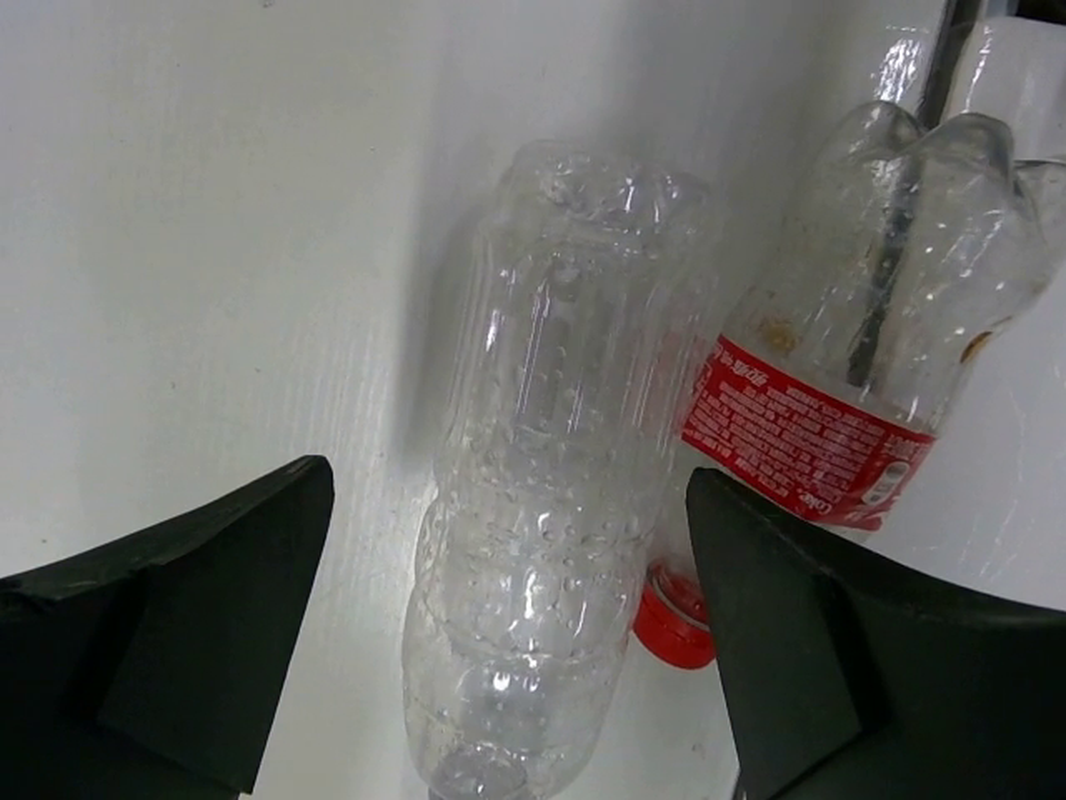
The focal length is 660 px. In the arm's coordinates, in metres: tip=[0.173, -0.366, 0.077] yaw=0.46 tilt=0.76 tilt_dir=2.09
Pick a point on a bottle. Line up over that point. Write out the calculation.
Bottle: pixel (587, 300)
Where the gripper would land: (526, 434)
Offset right in the picture ≈ 0.019 m
Offset up in the picture ≈ 0.042 m
Picture right, in the arm's axes = (cos(yaw), sin(yaw)) = (cos(0.46), sin(0.46)) = (0.896, 0.444)
Picture up, in the arm's axes = (-sin(yaw), cos(yaw)) = (-0.444, 0.896)
Move = offset right · picture right + offset up · picture up = 0.019 · (0.896, 0.444) + 0.042 · (-0.444, 0.896) = (-0.002, 0.046) m
Goal = tip + move = (0.173, -0.366) + (-0.002, 0.046) = (0.171, -0.320) m
Length of the move = √((-0.002)² + 0.046²) = 0.046 m
Lined up already (within 0.02 m)? 0.046 ≥ 0.02, so no
